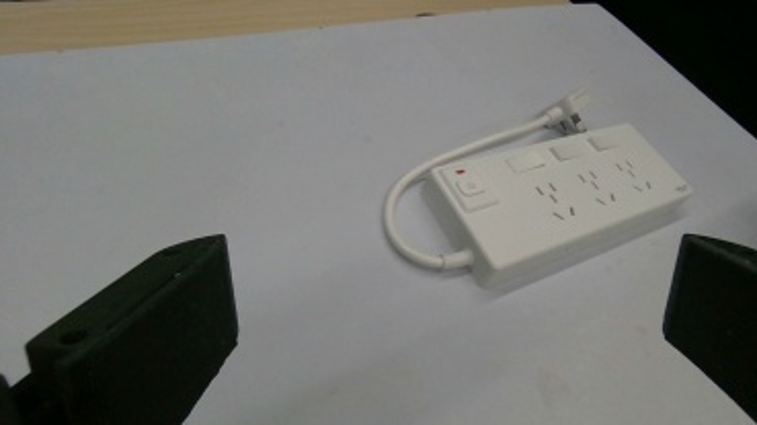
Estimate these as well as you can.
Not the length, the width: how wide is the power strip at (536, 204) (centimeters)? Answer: Roughly 9.7 centimeters.
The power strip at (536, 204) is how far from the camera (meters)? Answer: 0.311 meters or so.
